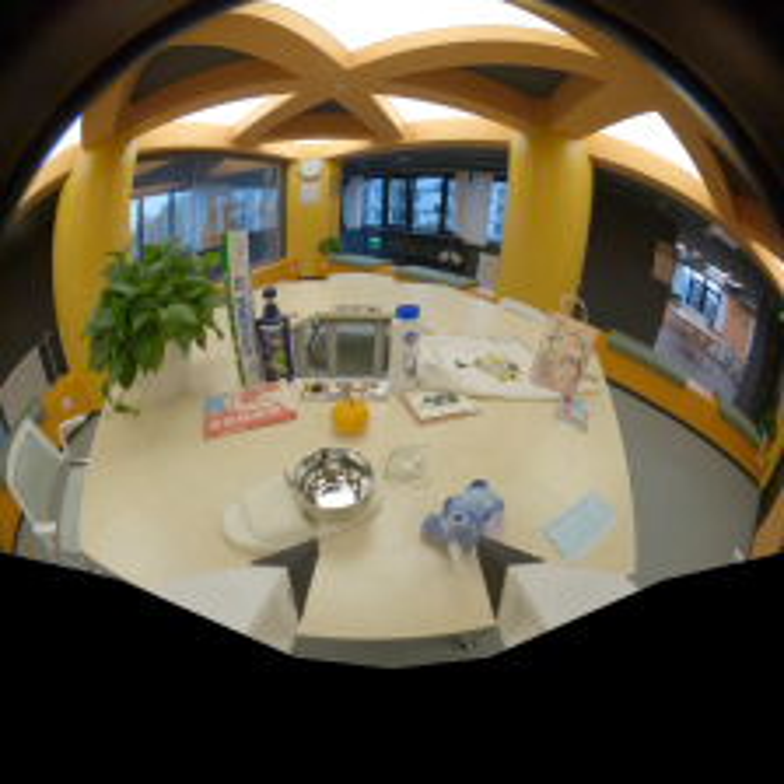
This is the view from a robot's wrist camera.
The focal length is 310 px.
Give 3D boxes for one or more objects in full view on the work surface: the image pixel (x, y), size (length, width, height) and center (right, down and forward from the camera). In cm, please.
1. blue plush toy: [474, 512]; [9.9, 7.8, 7.8]; [10.5, 18.1, 38.8] cm

